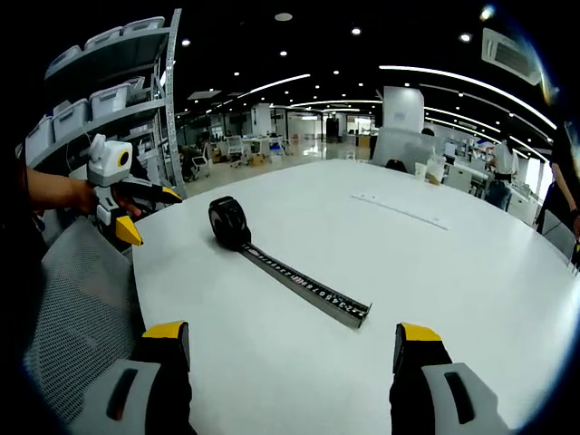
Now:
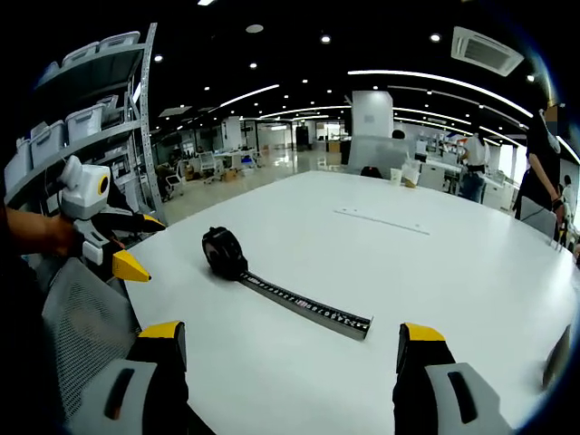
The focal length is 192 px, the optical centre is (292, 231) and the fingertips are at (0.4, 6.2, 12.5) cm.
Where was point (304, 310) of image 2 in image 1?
[299, 287]
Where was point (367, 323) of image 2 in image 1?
[364, 310]
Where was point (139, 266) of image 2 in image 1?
[134, 231]
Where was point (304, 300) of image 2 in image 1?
[301, 276]
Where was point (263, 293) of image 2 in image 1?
[261, 265]
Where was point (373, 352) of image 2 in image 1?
[368, 342]
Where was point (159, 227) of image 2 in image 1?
[176, 200]
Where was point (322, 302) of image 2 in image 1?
[319, 281]
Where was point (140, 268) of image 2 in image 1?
[135, 232]
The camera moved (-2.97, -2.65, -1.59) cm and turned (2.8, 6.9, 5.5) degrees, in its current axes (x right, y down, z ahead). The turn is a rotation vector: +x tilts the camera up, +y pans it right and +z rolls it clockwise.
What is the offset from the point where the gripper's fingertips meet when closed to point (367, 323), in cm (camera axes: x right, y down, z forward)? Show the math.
In image 1: (364, 310)
Lens distortion: too large to triangulate
Depth ≈ 21.4 cm
Right of the camera ≈ 9.6 cm
Down from the camera ≈ 11.9 cm
From the fingertips = (right, down, depth) - fingertips = (9.6, 11.9, 21.4) - (0.4, 6.2, 12.5) = (9.2, 5.7, 8.9) cm
Between the fingers? no
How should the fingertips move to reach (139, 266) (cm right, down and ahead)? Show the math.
In image 1: (134, 231)
Lens distortion: too large to triangulate
Depth ≈ 14.7 cm
Right of the camera ≈ -15.6 cm
Down from the camera ≈ 3.6 cm
From the fingertips = (right, down, depth) - fingertips = (-15.6, 3.6, 14.7) - (0.4, 6.2, 12.5) = (-16.0, -2.6, 2.2) cm
Between the fingers? no
